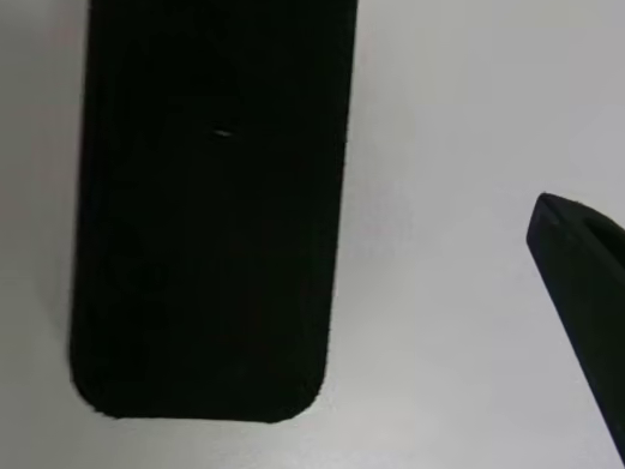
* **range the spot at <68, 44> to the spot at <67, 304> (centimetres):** 6
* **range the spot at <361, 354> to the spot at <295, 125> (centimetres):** 7
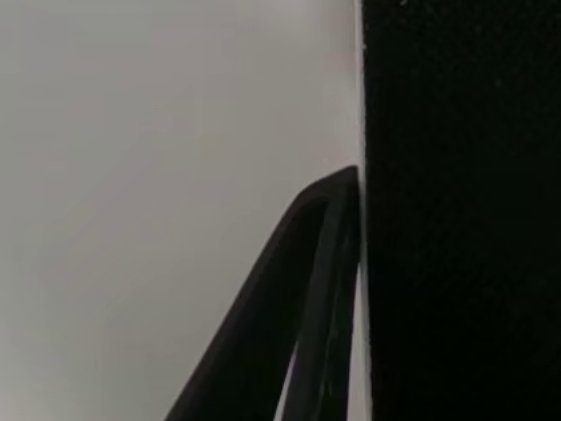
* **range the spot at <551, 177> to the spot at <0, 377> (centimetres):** 10
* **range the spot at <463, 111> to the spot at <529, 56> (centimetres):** 1
